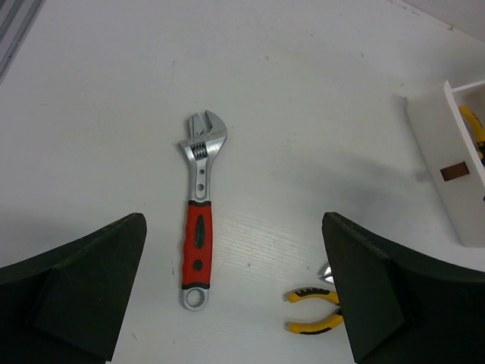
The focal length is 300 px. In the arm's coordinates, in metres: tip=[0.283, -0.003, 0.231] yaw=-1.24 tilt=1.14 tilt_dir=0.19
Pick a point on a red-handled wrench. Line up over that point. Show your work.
Red-handled wrench: at (199, 236)
Where the gripper would land: (190, 240)
Offset right in the picture ≈ 0.010 m
Offset up in the picture ≈ 0.004 m
Picture right, in the arm's axes = (cos(yaw), sin(yaw)) = (cos(-1.24), sin(-1.24)) = (0.325, -0.946)
Picture up, in the arm's axes = (-sin(yaw), cos(yaw)) = (0.946, 0.325)
Move = offset right × picture right + offset up × picture up = 0.010 × (0.325, -0.946) + 0.004 × (0.946, 0.325) = (0.007, -0.008) m
Target = tip + move = (0.283, -0.003) + (0.007, -0.008) = (0.290, -0.011) m
Length of the move = √(0.007² + (-0.008)²) = 0.011 m
Lined up before the move (within 0.02 m)? 0.011 < 0.02, so yes
